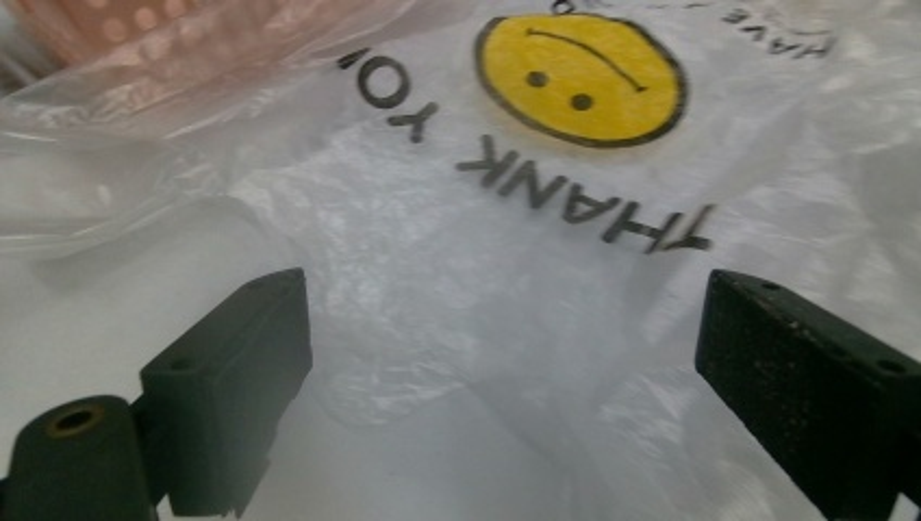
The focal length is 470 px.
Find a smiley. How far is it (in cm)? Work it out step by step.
Pixel: (581, 74)
Edges: (481, 81), (685, 81)
Span in the image = 685 - 481 = 204 px
Physical span ≈ 10.8 cm
Depth = focal length × physical span / span in the image = 470 × 10.8 / 204 = 24.9 cm
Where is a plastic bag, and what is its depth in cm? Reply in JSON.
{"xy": [513, 233], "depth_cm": 20.6}
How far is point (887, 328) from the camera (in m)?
0.172
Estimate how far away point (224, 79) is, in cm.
27.2
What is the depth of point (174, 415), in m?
0.063
